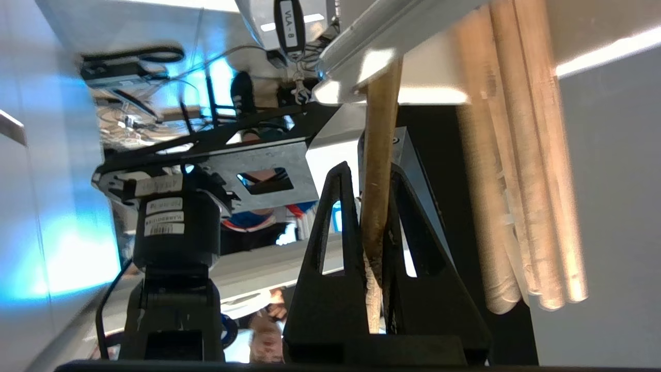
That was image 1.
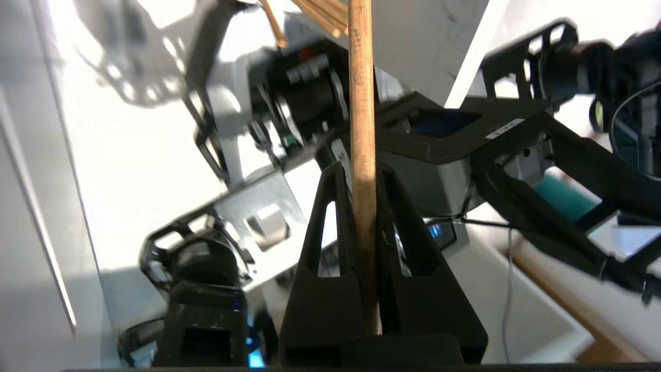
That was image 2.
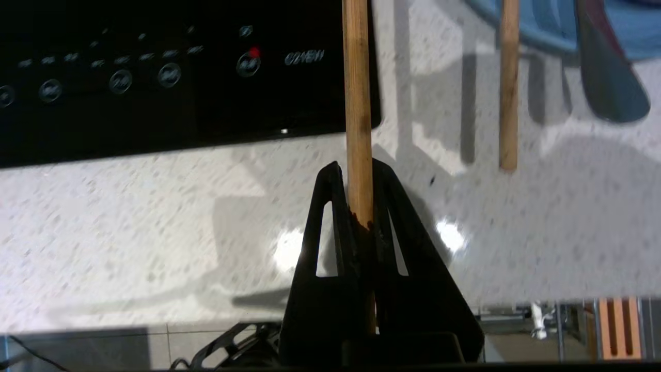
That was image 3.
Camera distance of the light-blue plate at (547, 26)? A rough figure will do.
0.17 m
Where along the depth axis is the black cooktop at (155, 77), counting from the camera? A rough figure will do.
0.20 m
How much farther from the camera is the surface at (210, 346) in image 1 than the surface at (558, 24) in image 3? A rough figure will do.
0.16 m
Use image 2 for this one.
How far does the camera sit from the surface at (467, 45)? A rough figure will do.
0.21 m
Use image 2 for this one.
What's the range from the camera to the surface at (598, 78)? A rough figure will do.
0.50 m
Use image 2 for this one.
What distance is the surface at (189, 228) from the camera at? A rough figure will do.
0.47 m
